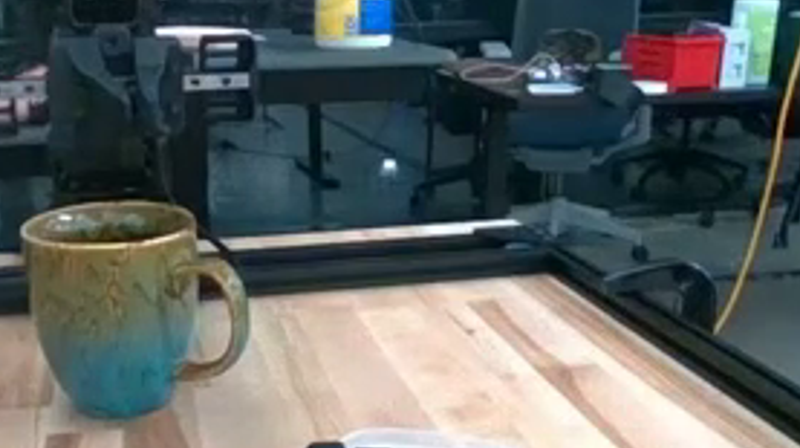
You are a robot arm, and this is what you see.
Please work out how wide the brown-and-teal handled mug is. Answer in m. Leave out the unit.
0.119
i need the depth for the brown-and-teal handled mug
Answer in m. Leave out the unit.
0.503
